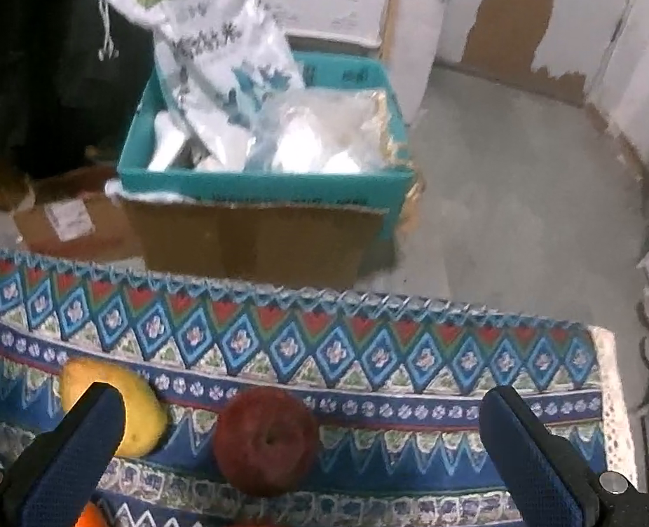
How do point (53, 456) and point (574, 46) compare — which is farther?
point (574, 46)

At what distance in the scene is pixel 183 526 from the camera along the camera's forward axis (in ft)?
0.816

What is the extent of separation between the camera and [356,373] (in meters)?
0.323

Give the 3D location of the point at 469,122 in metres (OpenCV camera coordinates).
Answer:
(0.458, -0.443, 1.260)

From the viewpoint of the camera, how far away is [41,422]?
264mm

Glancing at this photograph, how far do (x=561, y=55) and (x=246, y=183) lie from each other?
59.58 inches

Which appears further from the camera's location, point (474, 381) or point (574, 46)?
point (574, 46)

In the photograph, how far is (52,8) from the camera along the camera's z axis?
0.439 metres

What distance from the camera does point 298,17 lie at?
1.991 feet

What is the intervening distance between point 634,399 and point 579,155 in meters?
0.861

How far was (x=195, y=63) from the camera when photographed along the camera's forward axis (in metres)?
0.447

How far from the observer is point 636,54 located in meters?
1.154

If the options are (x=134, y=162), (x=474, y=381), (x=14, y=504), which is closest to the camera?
(x=14, y=504)

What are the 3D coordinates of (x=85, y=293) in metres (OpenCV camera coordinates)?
(-0.199, 0.025, 0.321)

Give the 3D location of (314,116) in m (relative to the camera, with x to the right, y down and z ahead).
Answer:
(-0.011, -0.175, 0.495)

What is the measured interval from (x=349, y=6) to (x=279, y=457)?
2.059 feet

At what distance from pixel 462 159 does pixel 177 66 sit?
34.44 inches

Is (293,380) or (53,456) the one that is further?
(293,380)

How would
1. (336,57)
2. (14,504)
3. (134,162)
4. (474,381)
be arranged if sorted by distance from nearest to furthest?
(14,504), (474,381), (134,162), (336,57)

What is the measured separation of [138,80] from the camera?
542 mm

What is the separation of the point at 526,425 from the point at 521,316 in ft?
0.957

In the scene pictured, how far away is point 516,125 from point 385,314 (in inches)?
48.77

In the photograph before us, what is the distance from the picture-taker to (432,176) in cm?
106.7
